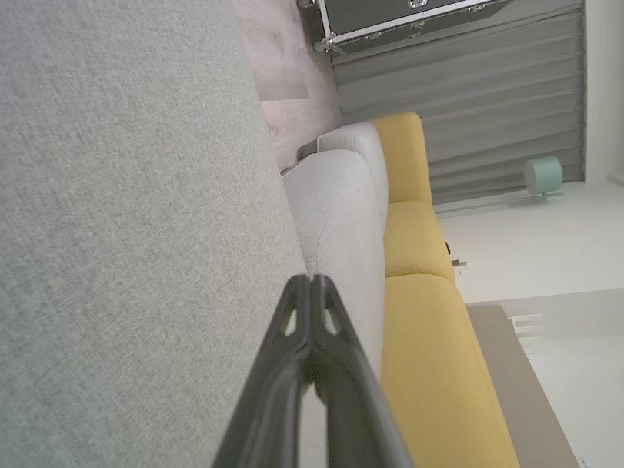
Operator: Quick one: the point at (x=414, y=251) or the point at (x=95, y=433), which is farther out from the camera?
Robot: Probably the point at (x=414, y=251).
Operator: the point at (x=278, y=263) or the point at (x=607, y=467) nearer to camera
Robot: That would be the point at (x=278, y=263).
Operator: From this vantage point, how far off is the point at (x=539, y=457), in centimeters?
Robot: Roughly 109.2 cm.
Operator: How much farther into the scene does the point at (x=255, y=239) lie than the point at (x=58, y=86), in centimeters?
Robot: By about 14.3 cm.
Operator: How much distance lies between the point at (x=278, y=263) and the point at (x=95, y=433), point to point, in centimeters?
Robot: It comes to 20.4 cm.
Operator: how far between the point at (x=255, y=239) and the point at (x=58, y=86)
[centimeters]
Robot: My estimate is 16.2 cm.
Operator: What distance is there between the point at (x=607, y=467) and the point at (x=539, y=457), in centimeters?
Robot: Somewhere around 41.3 cm.
